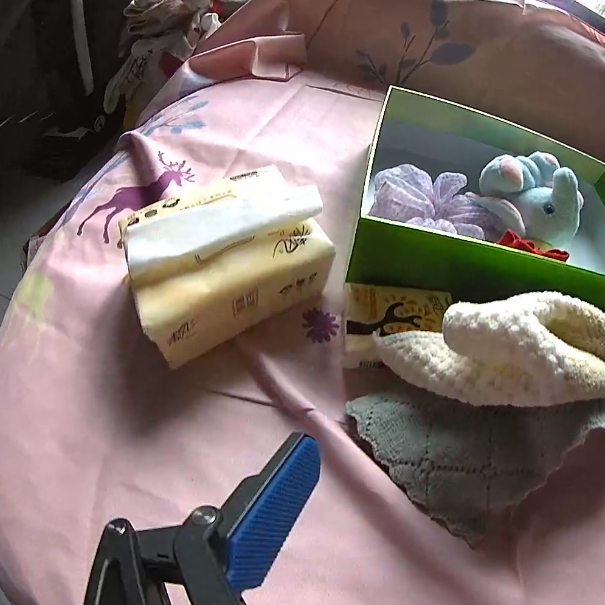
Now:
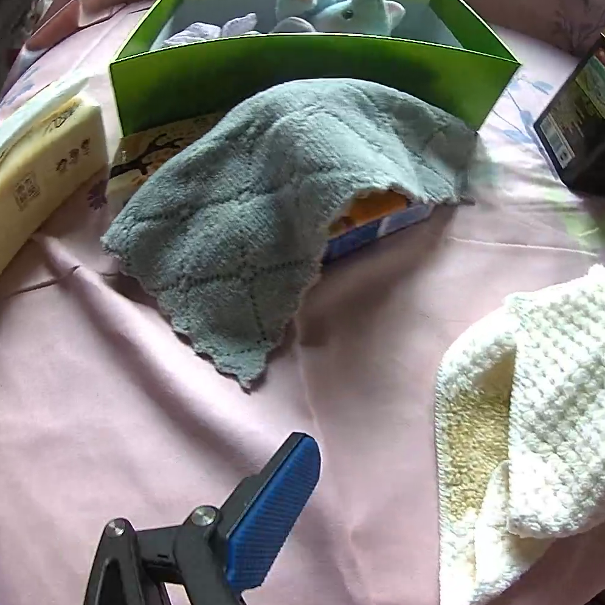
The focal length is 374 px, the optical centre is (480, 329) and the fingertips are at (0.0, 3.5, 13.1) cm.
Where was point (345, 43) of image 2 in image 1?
[561, 270]
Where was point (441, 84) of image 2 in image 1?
out of view
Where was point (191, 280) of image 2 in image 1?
[434, 464]
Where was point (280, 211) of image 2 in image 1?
[523, 432]
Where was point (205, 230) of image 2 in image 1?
[453, 429]
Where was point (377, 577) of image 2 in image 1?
out of view
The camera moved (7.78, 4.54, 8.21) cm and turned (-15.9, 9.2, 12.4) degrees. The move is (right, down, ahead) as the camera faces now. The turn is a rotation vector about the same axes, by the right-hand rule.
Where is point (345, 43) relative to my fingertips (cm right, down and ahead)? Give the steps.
Match in image 1: (561, 270)
Lens distortion: too large to triangulate
Estimated depth ≈ 15.4 cm
Right of the camera ≈ -7.6 cm
Down from the camera ≈ -16.1 cm
Offset = (right, down, depth) − fingertips = (-7.6, -16.1, 15.4) − (0.0, 3.5, 13.1) = (-7.6, -19.6, 2.3) cm
Would the fingertips close on that exact spot? no
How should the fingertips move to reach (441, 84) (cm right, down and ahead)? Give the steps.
Match in image 1: out of view, so can't triangulate
Estimated depth ≈ 21.3 cm
Right of the camera ≈ -2.6 cm
Down from the camera ≈ -16.7 cm
Offset = (right, down, depth) − fingertips = (-2.6, -16.7, 21.3) − (0.0, 3.5, 13.1) = (-2.6, -20.2, 8.2) cm
Would the fingertips close on that exact spot? no
